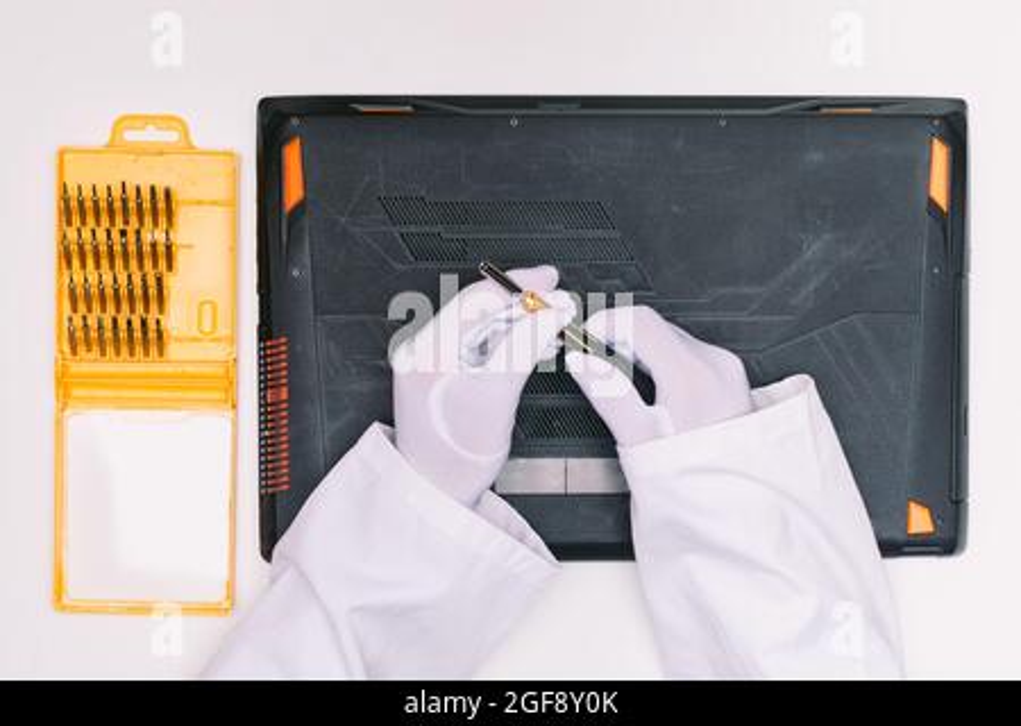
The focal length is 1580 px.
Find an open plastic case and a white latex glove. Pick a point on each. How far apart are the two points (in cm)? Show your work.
Open plastic case: pixel (146, 375), depth ≈ 89.7 cm
White latex glove: pixel (473, 380), depth ≈ 82.8 cm
Offset in the image plane ≈ 18.7 cm
Depth offset = 89.7 - 82.8 = 6.9 cm
Distance = √(offset in the image plane² + depth offset²) = √(18.7² + 6.9²) = 19.9 cm
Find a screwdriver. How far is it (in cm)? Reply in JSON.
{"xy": [572, 332], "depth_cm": 84.1}
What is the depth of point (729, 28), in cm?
89.7
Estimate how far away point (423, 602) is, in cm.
81.6
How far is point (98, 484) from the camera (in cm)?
90.3
